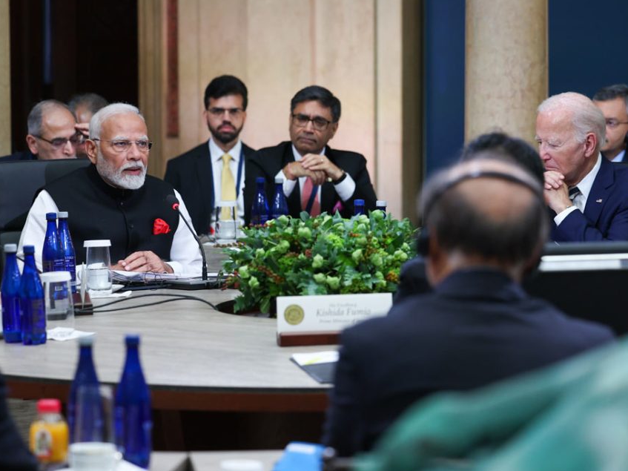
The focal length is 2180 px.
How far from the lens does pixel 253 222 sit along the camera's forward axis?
1032cm

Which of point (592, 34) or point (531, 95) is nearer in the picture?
point (531, 95)

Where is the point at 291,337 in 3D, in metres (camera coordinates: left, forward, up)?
(0.06, 5.78, -0.27)

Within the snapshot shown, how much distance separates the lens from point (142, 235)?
9622mm

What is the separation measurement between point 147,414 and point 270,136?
478 inches

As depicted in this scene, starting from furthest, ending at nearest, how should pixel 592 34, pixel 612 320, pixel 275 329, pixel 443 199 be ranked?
pixel 592 34 → pixel 275 329 → pixel 612 320 → pixel 443 199

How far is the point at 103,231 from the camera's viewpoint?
9395mm

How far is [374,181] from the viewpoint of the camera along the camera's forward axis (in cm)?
1571

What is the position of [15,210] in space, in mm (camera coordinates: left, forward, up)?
(1291, 9409, 109)

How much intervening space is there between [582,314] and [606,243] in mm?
167

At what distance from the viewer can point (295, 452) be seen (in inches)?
160

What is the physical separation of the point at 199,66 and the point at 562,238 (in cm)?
864

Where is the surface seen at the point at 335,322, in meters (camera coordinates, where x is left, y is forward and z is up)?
(-0.06, 5.84, -0.23)

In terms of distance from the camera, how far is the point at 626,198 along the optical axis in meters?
8.66

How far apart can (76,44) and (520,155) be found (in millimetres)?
18419

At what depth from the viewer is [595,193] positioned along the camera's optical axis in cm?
882

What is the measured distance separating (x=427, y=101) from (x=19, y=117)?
310 inches

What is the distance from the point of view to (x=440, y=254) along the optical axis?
317 centimetres

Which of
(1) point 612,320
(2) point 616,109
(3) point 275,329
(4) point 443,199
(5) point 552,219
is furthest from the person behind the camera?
(2) point 616,109

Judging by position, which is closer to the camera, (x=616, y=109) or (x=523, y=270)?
(x=523, y=270)

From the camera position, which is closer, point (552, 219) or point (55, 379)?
point (55, 379)

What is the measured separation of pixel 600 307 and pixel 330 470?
1445 mm

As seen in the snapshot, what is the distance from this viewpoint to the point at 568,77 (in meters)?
15.2
